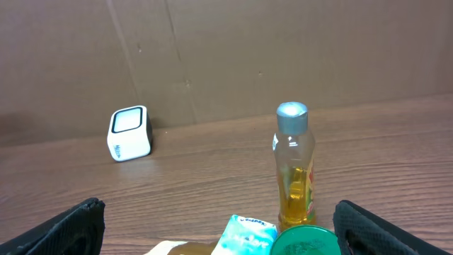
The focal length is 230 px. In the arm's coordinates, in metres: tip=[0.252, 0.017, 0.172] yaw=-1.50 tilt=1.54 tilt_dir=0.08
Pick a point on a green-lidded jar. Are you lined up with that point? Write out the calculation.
Green-lidded jar: at (307, 239)
Spot straight below the gripper: below the picture
Gap right in the picture: about 0.051 m
Gap up in the picture: about 0.061 m
Picture right, in the arm's axes = (cos(yaw), sin(yaw)) = (cos(-1.50), sin(-1.50)) = (0.071, -0.997)
Picture up, in the arm's axes = (-sin(yaw), cos(yaw)) = (0.997, 0.071)
Move = gap right * picture right + gap up * picture up = 0.051 * (0.071, -0.997) + 0.061 * (0.997, 0.071) = (0.064, -0.047) m
Goal = tip + move = (0.252, 0.017) + (0.064, -0.047) = (0.316, -0.030) m
Length of the move = sqrt(0.064^2 + (-0.047)^2) = 0.079 m
Lined up (within 0.02 m)? 0.079 >= 0.02, so no
